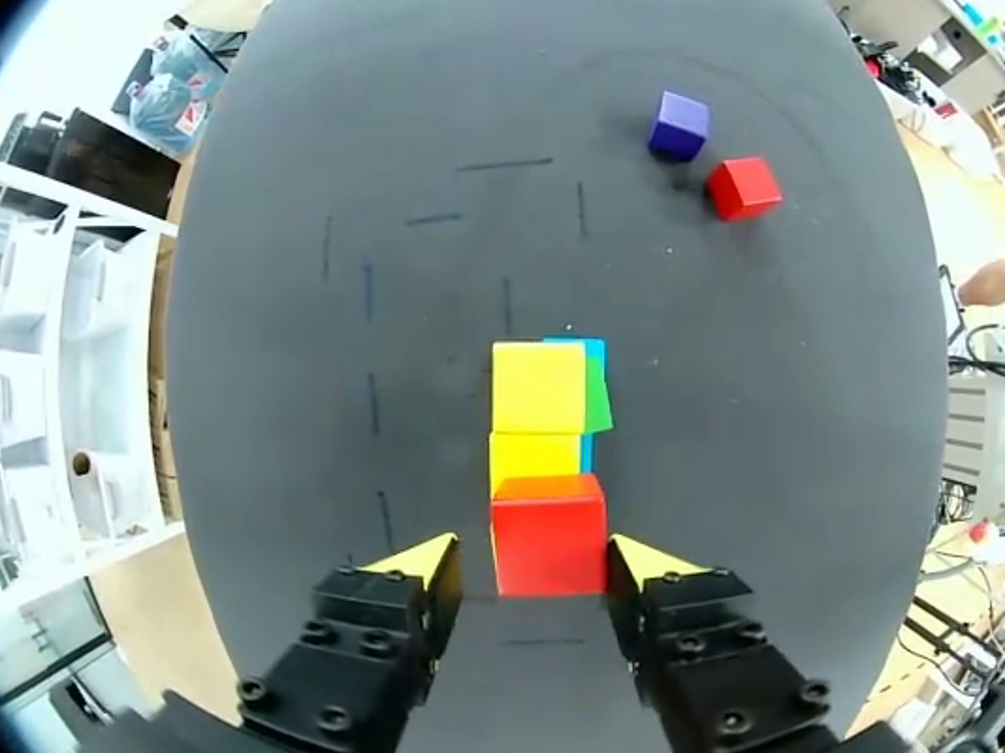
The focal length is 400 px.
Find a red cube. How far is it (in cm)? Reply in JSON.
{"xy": [548, 518], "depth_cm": 9.9}
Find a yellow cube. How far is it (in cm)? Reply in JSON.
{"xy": [537, 373], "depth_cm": 13.1}
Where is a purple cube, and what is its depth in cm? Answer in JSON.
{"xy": [684, 119], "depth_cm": 18.0}
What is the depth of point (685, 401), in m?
0.215
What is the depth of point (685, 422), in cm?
21.5
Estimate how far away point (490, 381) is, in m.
0.220
